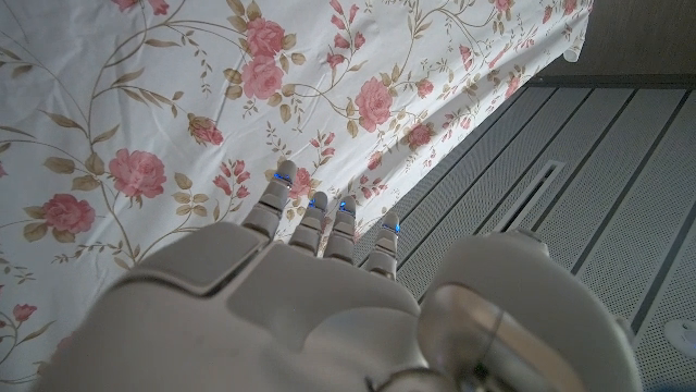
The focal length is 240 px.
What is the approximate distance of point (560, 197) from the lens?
122.3cm

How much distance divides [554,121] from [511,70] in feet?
4.15

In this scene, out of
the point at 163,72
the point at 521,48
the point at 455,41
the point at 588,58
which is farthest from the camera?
the point at 588,58

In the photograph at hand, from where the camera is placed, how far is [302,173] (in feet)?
1.43

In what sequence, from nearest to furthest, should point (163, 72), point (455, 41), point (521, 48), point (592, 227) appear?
point (163, 72), point (455, 41), point (521, 48), point (592, 227)

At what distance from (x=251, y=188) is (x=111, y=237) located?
0.19 meters

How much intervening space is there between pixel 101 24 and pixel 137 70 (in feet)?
0.15

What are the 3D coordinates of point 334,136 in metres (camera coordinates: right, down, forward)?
(-0.033, -0.115, 0.445)

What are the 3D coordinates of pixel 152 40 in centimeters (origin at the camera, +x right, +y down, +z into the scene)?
(-23.8, -18.0, 28.8)

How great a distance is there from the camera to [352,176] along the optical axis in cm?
51.7

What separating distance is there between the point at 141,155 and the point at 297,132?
0.21 metres

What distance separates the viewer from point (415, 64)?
483mm

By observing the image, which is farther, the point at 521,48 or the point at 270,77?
the point at 521,48

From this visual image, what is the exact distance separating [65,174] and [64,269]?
0.406 ft

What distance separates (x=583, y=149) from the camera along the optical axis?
1.35 metres

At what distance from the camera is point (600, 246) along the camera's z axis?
3.346ft

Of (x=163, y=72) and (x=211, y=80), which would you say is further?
(x=211, y=80)

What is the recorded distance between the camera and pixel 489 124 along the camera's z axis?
1.78 m

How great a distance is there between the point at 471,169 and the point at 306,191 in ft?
4.67

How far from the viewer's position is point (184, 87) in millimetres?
319

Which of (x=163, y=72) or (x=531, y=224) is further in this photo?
(x=531, y=224)

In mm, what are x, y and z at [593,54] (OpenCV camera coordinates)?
(1545, -885, 1552)

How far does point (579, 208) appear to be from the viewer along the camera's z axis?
1153 mm
